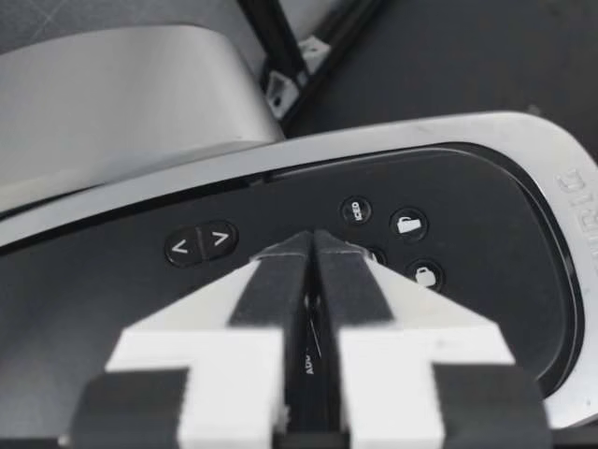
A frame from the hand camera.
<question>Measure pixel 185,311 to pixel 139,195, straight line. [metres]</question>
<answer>0.111 metres</answer>
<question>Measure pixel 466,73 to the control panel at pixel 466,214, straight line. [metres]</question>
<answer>0.341 metres</answer>
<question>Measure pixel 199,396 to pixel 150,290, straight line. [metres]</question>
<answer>0.117 metres</answer>
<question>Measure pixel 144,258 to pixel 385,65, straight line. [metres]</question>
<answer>0.371 metres</answer>
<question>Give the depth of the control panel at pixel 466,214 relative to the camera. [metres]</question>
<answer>0.168 metres</answer>
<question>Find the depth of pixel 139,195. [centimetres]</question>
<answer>17.8 centimetres</answer>
